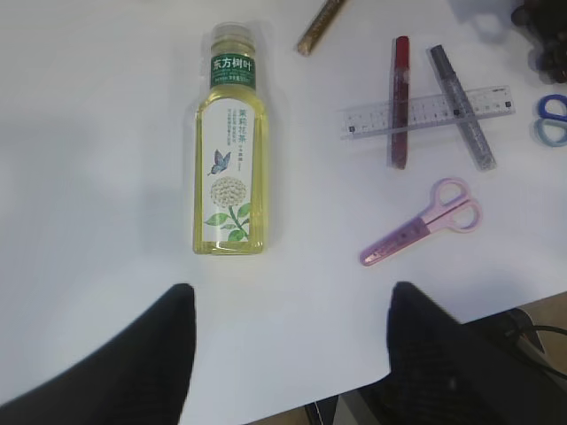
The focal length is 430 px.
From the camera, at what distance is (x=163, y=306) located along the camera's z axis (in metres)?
0.101

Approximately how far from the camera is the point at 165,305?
10.2cm

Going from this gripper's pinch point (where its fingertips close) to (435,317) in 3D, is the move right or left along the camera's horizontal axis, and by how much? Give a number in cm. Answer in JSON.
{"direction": "right", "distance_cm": 3.1}

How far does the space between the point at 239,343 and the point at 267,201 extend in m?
0.130

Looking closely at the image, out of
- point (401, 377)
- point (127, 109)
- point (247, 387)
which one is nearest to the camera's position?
point (401, 377)

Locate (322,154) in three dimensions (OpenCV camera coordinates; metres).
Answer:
(0.038, -0.042, 0.418)

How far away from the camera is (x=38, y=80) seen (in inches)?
16.72

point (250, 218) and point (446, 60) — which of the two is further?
point (446, 60)

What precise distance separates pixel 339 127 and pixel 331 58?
70 mm

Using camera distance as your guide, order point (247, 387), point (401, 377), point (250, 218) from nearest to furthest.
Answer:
point (401, 377) → point (250, 218) → point (247, 387)

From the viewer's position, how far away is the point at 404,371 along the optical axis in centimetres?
10.6

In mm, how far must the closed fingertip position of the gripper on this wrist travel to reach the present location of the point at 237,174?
240

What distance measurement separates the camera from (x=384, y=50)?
1.427 feet

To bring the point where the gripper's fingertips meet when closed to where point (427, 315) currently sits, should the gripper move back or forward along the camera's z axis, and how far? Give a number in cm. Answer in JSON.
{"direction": "back", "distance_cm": 2.3}

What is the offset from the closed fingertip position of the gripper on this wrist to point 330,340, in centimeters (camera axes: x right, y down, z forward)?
(3.9, 9.6, 27.2)

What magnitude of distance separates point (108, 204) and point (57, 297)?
9.3 cm

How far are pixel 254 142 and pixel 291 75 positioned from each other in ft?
0.349

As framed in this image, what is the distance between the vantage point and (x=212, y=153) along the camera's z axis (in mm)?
355

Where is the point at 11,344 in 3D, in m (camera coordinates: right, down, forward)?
(-0.239, 0.129, 0.387)

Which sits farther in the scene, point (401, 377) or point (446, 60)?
point (446, 60)

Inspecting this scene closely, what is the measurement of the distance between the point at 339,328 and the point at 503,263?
16.4 centimetres

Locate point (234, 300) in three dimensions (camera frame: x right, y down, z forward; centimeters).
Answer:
(-4.5, 9.3, 39.6)

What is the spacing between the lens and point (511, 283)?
1.325 ft

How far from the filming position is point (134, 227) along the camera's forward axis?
0.404 meters

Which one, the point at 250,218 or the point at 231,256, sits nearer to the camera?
the point at 250,218

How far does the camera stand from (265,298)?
39.7 centimetres

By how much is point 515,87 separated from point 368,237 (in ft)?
0.686
